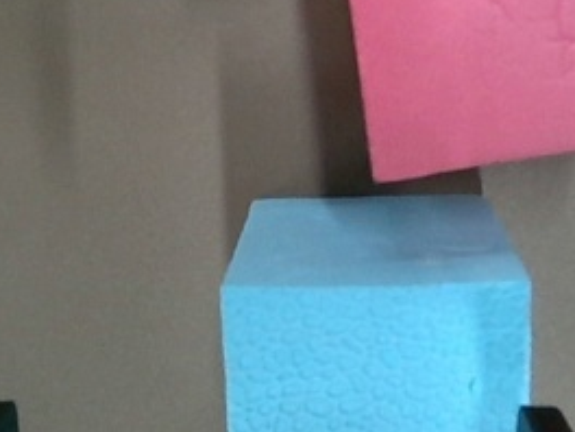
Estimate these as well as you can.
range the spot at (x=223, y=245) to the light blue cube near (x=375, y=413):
73 mm.
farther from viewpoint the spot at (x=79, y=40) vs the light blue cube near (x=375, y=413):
The spot at (x=79, y=40).
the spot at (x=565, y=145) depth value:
152 mm.
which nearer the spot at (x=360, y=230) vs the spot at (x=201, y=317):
The spot at (x=360, y=230).
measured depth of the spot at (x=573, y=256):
219 mm.
